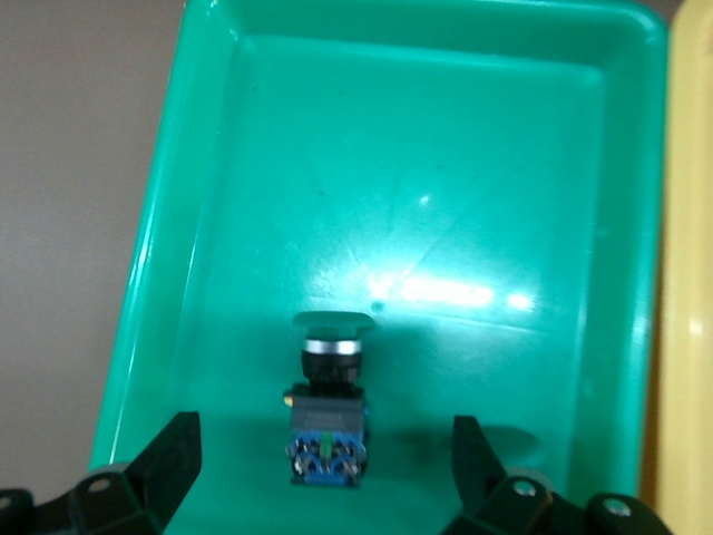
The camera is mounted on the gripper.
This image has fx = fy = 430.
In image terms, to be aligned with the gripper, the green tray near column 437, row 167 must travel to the left.
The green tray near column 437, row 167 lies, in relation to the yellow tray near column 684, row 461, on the left side of it in the image.
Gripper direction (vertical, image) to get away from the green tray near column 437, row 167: down.
